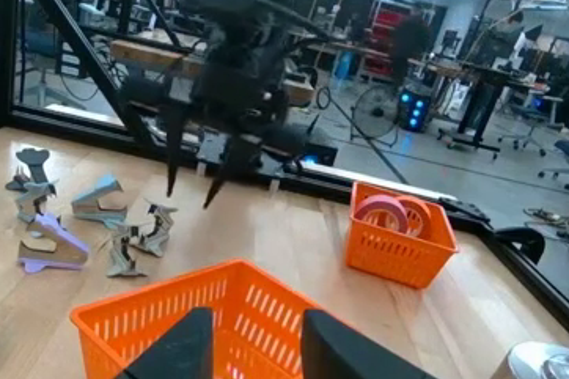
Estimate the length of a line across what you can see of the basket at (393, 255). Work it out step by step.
Real span ≈ 10.4 cm
Edges: (350, 224), (453, 254)
Span in the image = √((453 - 350)² + (254 - 224)²) = 107 px
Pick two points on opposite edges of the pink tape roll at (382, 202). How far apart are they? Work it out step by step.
Real span ≈ 5.6 cm
Edges: (360, 204), (407, 218)
Span in the image = √((407 - 360)² + (218 - 204)²) = 49 px
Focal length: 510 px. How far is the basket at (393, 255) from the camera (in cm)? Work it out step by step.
Distance = focal length · real span / span in the image = 510 · 10.4 / 107 = 49.6 cm
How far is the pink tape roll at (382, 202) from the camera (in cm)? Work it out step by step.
Distance = focal length · real span / span in the image = 510 · 5.6 / 49 = 58.3 cm
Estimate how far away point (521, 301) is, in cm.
56.7
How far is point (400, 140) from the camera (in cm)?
391.1
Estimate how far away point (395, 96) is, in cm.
376.0
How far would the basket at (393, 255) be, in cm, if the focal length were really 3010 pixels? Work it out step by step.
Distance = focal length · real span / span in the image = 3010 · 10.4 / 107 = 292.6 cm
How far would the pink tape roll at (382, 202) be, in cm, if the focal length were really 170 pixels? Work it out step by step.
Distance = focal length · real span / span in the image = 170 · 5.6 / 49 = 19.4 cm
